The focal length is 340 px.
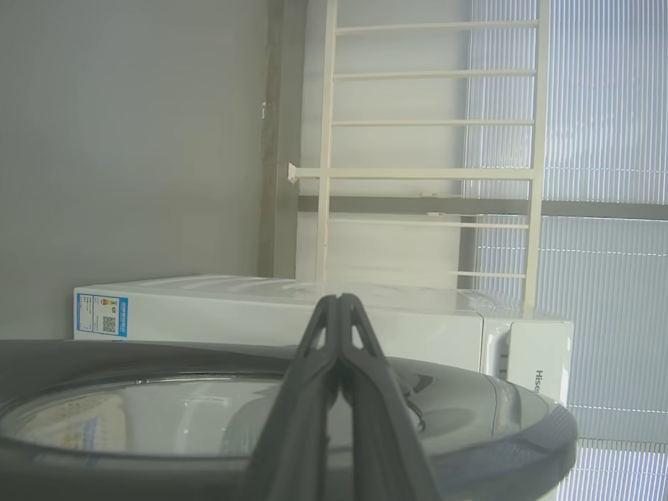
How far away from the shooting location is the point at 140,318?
1.752 feet

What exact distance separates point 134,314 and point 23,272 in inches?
6.38

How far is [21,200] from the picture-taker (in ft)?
1.602

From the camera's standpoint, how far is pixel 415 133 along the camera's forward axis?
1110 mm

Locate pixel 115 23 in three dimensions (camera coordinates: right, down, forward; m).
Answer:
(-0.392, -0.407, 0.601)

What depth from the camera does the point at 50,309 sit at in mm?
539

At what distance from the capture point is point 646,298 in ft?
3.446

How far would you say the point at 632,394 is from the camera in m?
1.078

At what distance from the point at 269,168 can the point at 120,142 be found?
0.511 m

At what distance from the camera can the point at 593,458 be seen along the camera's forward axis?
3.653 feet

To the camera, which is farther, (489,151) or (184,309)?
(489,151)

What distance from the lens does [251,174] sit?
3.458 ft

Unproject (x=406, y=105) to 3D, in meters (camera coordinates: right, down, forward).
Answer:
(0.240, -0.480, 1.111)

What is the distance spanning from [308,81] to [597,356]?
4.436ft

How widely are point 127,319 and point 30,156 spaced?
10.89 inches

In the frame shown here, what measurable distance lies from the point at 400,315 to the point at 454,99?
35.81 inches

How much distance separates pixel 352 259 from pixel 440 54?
0.731 metres

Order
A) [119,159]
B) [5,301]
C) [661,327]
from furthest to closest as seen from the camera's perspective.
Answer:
[661,327] → [119,159] → [5,301]

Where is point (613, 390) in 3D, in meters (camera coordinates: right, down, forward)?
(0.934, 0.468, 1.089)

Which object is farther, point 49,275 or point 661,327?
point 661,327

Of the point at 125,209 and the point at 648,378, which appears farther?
the point at 648,378

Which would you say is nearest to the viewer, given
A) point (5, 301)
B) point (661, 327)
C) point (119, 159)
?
point (5, 301)

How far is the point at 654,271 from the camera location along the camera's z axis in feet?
3.416
